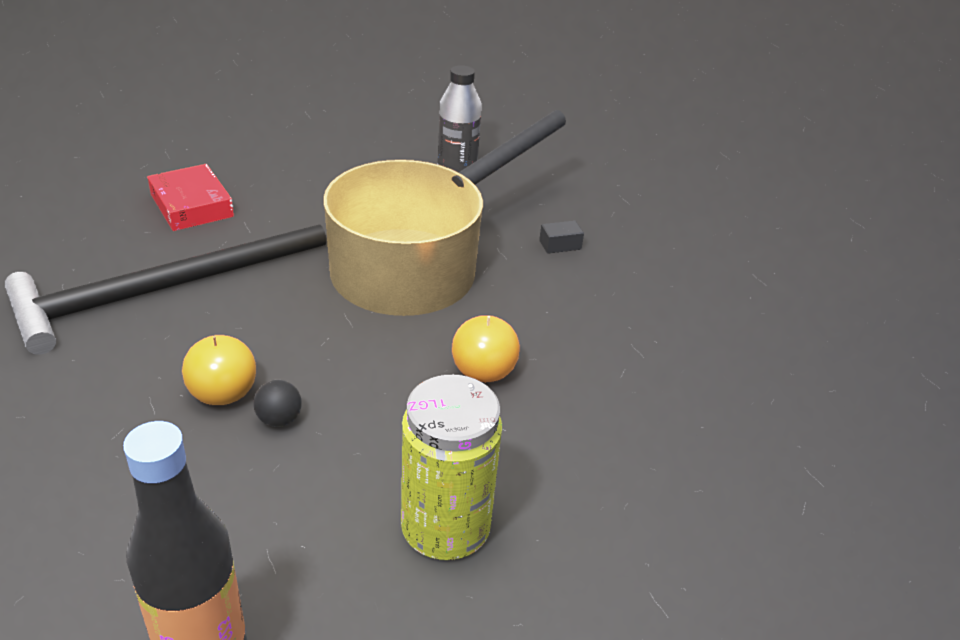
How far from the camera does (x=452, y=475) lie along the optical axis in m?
0.64

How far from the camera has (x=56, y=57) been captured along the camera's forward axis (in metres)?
1.39

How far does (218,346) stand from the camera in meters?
0.80

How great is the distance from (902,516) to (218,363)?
61.9cm

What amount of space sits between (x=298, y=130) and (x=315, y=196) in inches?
7.15

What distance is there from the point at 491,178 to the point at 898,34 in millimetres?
1031

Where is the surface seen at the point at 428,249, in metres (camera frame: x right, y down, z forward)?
(-0.052, -0.072, 0.898)

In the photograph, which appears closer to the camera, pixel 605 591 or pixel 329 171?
pixel 605 591

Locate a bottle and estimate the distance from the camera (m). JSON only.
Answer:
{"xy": [459, 121], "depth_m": 1.117}

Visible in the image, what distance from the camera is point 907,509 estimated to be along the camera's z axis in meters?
0.78

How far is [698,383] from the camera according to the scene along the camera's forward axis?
0.90 meters

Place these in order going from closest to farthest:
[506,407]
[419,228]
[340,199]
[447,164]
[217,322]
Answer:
[506,407], [217,322], [340,199], [419,228], [447,164]

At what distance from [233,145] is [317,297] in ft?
1.20

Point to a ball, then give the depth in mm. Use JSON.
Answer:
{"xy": [277, 403], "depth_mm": 783}

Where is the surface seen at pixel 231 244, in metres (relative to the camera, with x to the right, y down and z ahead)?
(-0.289, -0.088, 1.029)

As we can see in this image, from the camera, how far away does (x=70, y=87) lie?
51.72 inches

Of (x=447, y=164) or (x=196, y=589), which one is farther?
(x=447, y=164)

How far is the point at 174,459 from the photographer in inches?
18.89

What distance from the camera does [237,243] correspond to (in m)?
1.03
